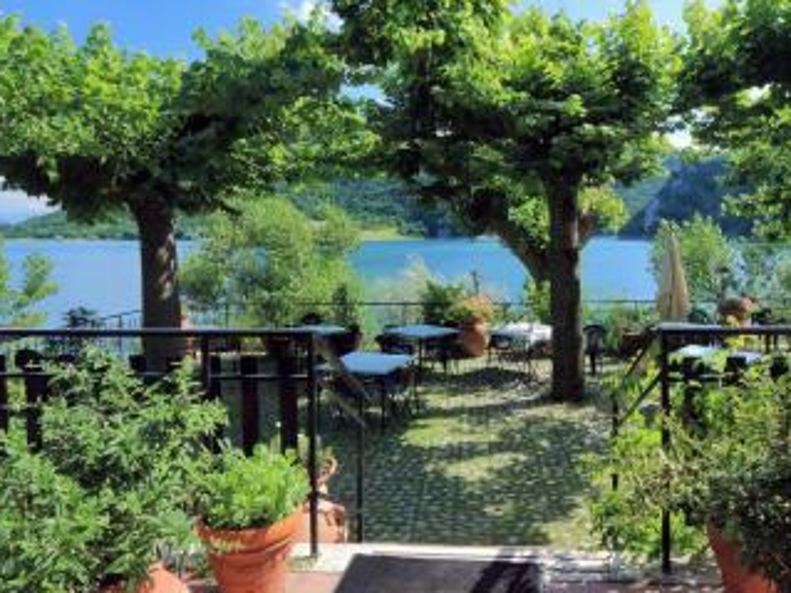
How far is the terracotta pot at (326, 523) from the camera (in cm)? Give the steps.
Opposite edges: (298, 531), (349, 531)
Real size ≈ 30.6 cm
Apparent size = 349 - 298 = 51 px
Focal length ≈ 610 px
Distance from the camera = focal length × real size / apparent size = 610 × 30.6 / 51 = 366.0 cm
